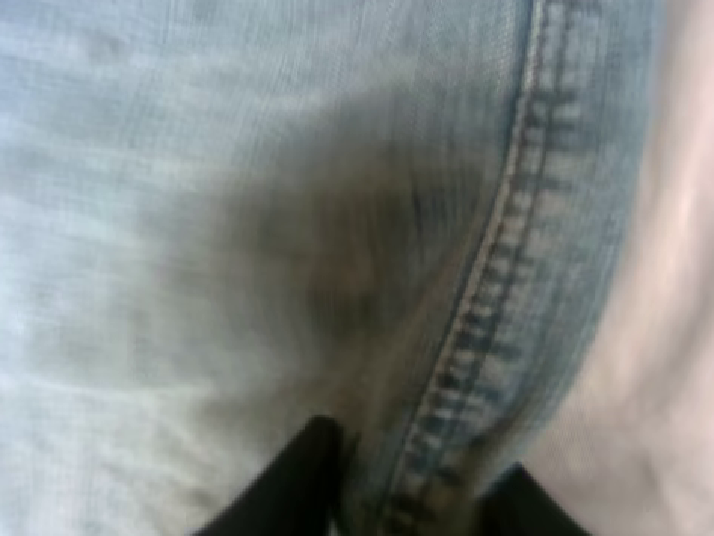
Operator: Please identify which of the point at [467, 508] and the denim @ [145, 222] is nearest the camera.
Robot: the point at [467, 508]
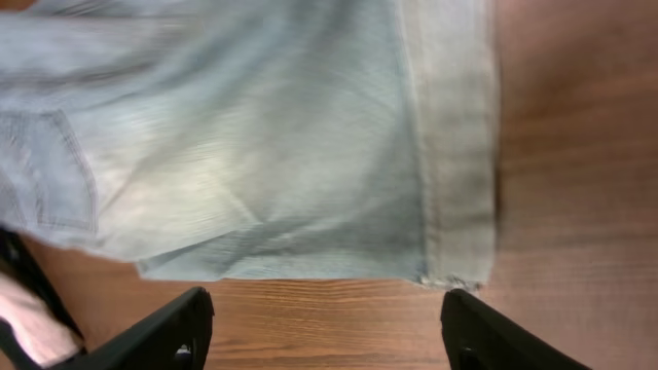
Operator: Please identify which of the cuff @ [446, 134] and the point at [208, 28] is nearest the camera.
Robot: the cuff @ [446, 134]
